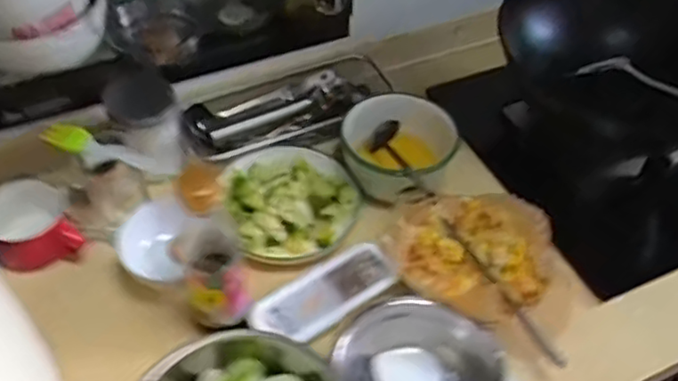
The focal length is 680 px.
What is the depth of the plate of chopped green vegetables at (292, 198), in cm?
83.8
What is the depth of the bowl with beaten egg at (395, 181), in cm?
87.0
